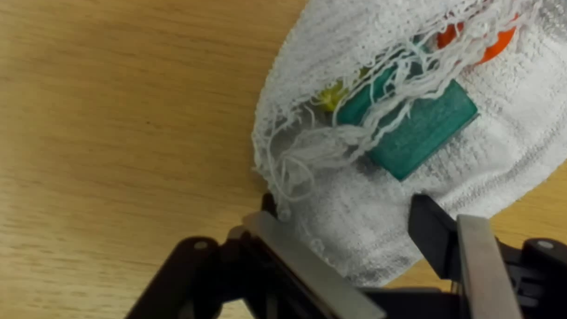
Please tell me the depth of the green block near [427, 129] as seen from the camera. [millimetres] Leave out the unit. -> 137
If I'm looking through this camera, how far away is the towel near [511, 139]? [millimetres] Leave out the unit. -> 152
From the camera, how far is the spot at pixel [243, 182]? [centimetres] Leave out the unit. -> 16.1
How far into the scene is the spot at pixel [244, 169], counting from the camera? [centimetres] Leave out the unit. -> 16.0
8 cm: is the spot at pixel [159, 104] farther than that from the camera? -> Yep.
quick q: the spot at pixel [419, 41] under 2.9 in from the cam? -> Nope.
